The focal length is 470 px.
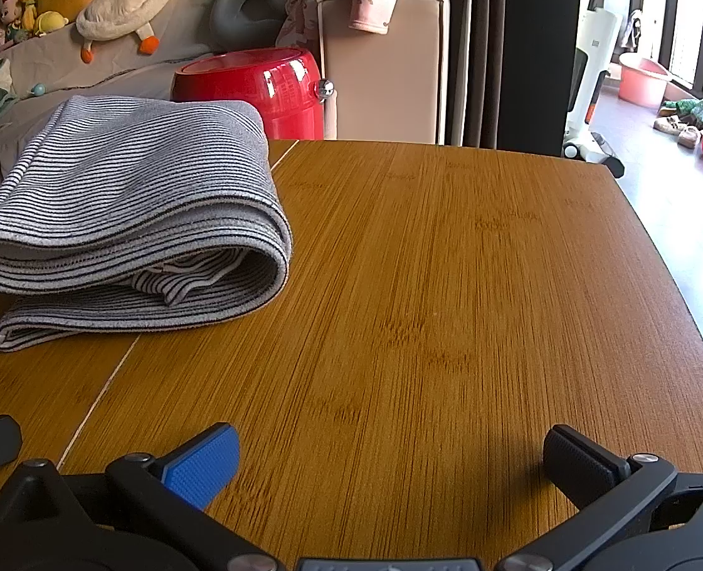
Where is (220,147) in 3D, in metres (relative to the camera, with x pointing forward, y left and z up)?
(0.221, 0.066, 0.069)

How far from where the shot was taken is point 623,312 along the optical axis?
199mm

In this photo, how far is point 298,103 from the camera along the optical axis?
67.8 cm

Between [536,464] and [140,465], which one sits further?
[536,464]

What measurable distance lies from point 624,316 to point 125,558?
0.217 meters

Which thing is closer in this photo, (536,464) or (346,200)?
(536,464)

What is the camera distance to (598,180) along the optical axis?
31.9 cm

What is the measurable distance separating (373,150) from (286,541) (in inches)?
12.13

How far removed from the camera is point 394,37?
0.774 meters

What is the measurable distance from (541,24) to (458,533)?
1357 mm

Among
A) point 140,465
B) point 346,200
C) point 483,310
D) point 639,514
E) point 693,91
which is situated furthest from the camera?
point 693,91

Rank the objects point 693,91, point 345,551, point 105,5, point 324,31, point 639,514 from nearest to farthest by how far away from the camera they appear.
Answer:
point 639,514 < point 345,551 < point 324,31 < point 105,5 < point 693,91

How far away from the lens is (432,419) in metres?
0.159

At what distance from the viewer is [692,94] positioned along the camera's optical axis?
2.446 m

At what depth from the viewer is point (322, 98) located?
27.54 inches

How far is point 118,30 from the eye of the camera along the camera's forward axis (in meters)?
1.357

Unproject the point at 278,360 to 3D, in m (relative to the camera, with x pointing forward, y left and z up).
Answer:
(0.187, 0.030, -0.030)

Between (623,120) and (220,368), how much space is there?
2.864m

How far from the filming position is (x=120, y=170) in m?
0.215

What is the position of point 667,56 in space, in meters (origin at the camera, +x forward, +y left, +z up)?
(2.801, -2.468, 1.917)

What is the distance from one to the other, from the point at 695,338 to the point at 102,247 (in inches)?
10.90

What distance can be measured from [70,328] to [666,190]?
1987 mm

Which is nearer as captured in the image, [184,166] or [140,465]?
[140,465]
